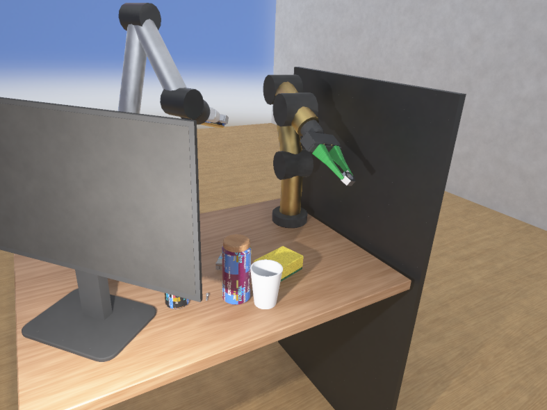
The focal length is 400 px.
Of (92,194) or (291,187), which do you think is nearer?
(92,194)

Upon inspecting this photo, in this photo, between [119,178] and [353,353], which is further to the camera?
[353,353]

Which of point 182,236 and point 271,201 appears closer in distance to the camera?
point 182,236

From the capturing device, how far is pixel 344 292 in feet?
3.214

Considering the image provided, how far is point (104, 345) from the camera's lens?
0.773m

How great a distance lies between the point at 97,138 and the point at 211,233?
2.014 ft

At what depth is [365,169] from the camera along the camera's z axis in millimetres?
1149

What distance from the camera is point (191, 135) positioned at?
601mm

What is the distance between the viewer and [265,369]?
1678mm

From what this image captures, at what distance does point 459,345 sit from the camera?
6.084 ft

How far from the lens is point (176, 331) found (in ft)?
2.731

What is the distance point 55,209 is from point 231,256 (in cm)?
35.0

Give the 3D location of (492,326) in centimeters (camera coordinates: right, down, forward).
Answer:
(107.9, 59.8, 199.1)

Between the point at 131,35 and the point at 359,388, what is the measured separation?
1.246m

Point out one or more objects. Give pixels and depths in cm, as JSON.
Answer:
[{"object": "cup", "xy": [265, 284], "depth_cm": 87.3}, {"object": "jar", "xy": [236, 269], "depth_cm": 87.5}, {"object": "monitor", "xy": [99, 214], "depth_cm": 72.1}]

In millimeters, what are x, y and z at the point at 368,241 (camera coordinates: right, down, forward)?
(280, 107, 1190)

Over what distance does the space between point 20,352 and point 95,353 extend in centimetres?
14.4

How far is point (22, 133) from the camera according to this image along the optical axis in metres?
0.711
